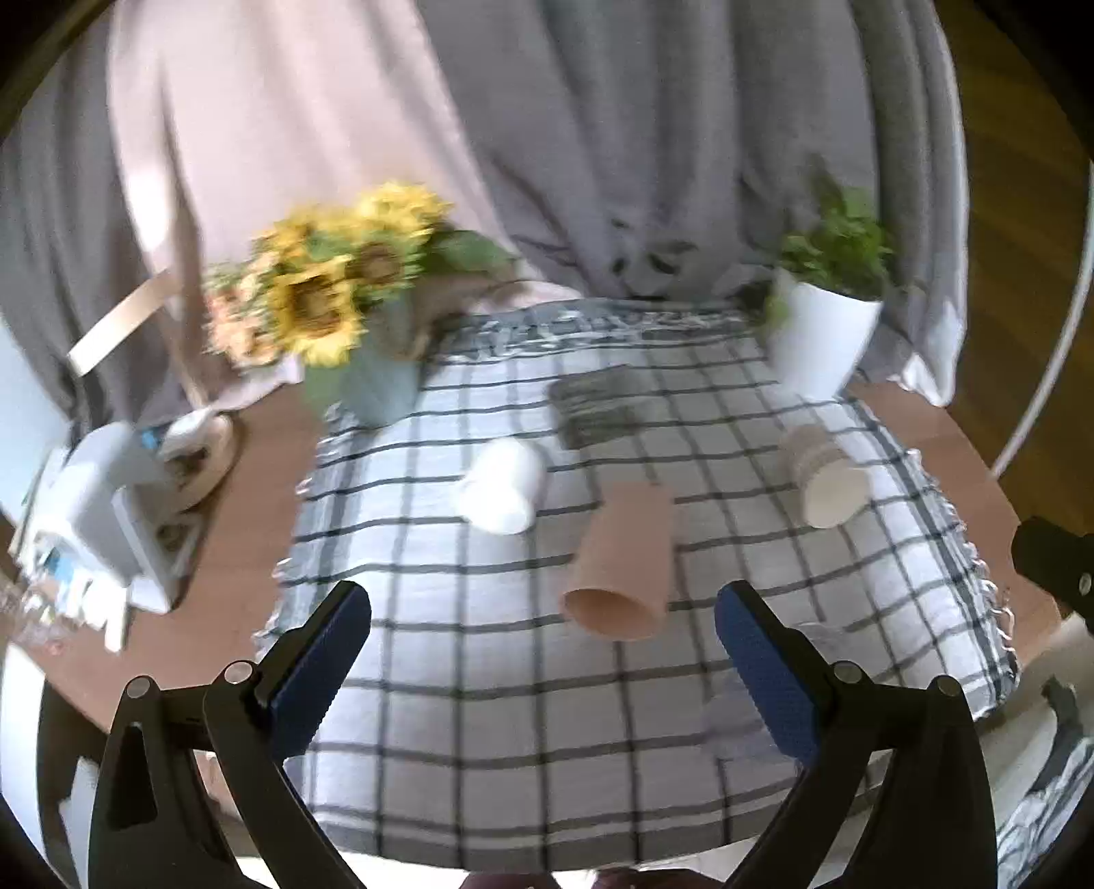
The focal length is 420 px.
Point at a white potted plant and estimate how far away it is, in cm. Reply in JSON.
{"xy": [828, 322], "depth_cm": 37.0}
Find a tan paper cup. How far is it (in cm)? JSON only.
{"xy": [623, 568], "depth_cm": 26.1}
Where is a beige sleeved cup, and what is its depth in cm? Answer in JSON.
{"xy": [824, 476], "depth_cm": 30.1}
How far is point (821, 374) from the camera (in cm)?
42.6
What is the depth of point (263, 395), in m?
0.596
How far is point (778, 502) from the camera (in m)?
0.359
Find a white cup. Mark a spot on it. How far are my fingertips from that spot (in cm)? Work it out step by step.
Where the fingertips would meet: pixel (541, 574), depth: about 13.1 cm
White cup: pixel (503, 486), depth: about 32.7 cm
Ahead = object depth - fingertip depth = 32.7 - 13.1 = 19.6 cm
Right of the fingertips: about -3.0 cm
Down from the fingertips: about -1.8 cm
Total distance = sqrt(ahead^2 + right^2 + down^2) = sqrt(19.6^2 + (-3.0)^2 + (-1.8)^2) = 19.9 cm
